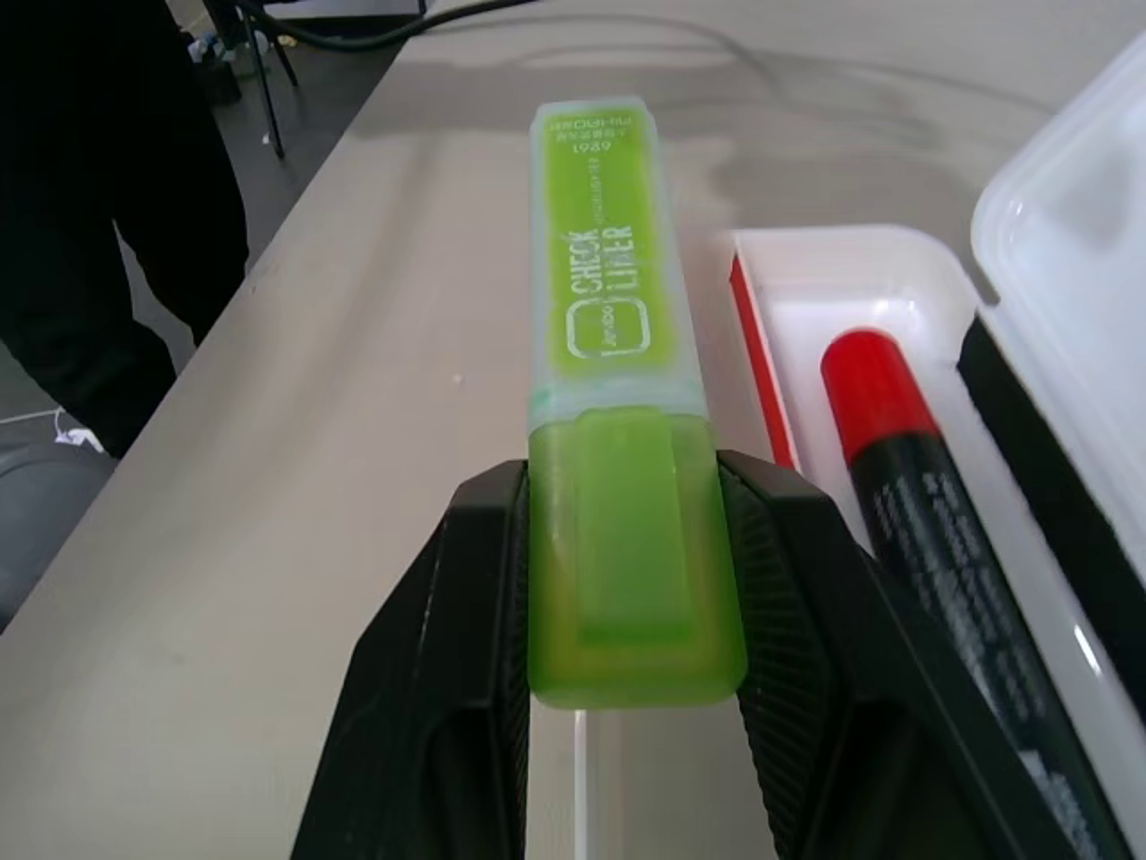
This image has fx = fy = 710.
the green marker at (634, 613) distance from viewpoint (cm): 8
